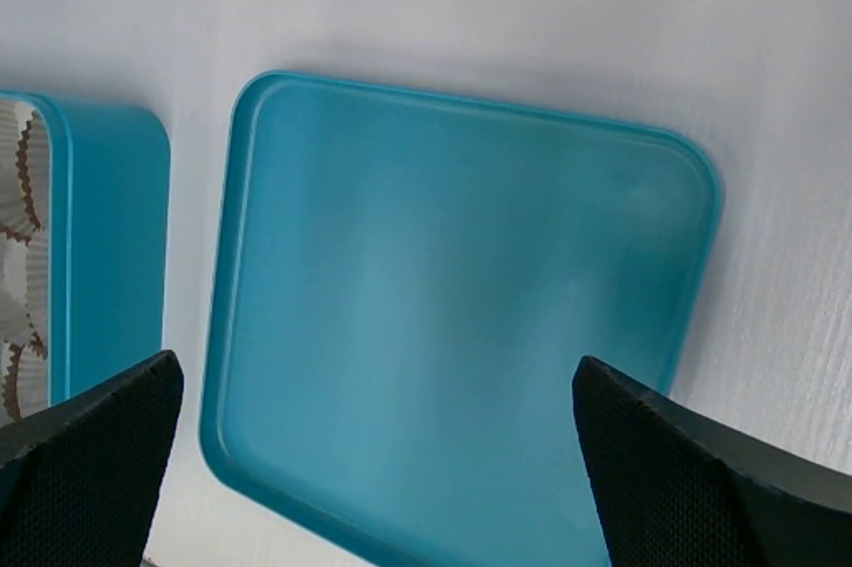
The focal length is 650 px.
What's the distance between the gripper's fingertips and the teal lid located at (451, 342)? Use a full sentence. The gap from the gripper tips to the teal lid located at (451, 342) is around 9.8 cm.
